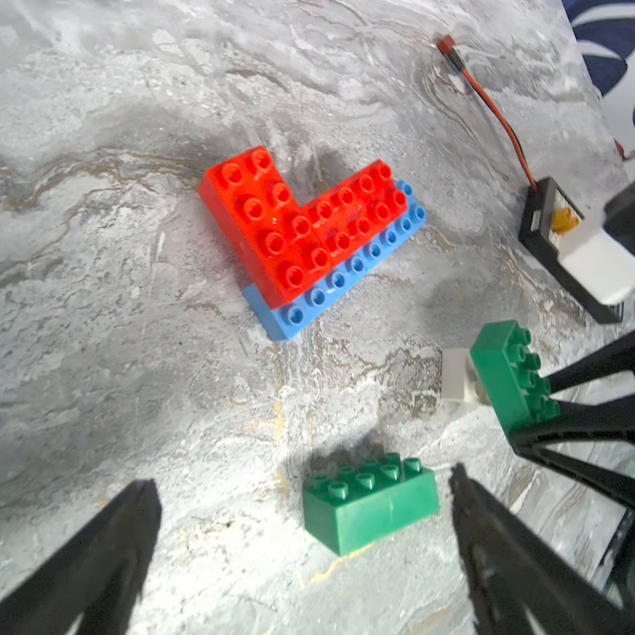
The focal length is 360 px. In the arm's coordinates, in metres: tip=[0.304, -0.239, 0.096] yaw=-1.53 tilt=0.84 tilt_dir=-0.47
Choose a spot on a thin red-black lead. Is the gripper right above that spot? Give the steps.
Thin red-black lead: pixel (488, 105)
Going straight down, the gripper lands at: (221, 455)
Error right in the image: about 0.223 m
Error up in the image: about 0.259 m
Image right, in the arm's axes = (cos(yaw), sin(yaw)) = (cos(-1.53), sin(-1.53)) = (0.041, -0.999)
Image up, in the arm's axes = (-sin(yaw), cos(yaw)) = (0.999, 0.041)
Move = error right * image right + error up * image up = 0.223 * (0.041, -0.999) + 0.259 * (0.999, 0.041) = (0.268, -0.212) m
New position = tip + move = (0.304, -0.239) + (0.268, -0.212) = (0.572, -0.451) m
Length of the move = sqrt(0.268^2 + (-0.212)^2) = 0.342 m
Lined up (within 0.02 m)? 0.342 >= 0.02, so no
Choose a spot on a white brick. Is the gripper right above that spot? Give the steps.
White brick: pixel (457, 373)
Going straight down, the gripper lands at: (221, 455)
Error right in the image: about 0.149 m
Error up in the image: about 0.038 m
Image right, in the arm's axes = (cos(yaw), sin(yaw)) = (cos(-1.53), sin(-1.53)) = (0.041, -0.999)
Image up, in the arm's axes = (-sin(yaw), cos(yaw)) = (0.999, 0.041)
Move = error right * image right + error up * image up = 0.149 * (0.041, -0.999) + 0.038 * (0.999, 0.041) = (0.044, -0.147) m
New position = tip + move = (0.304, -0.239) + (0.044, -0.147) = (0.348, -0.386) m
Length of the move = sqrt(0.044^2 + (-0.147)^2) = 0.153 m
Lined up (within 0.02 m)? 0.153 >= 0.02, so no
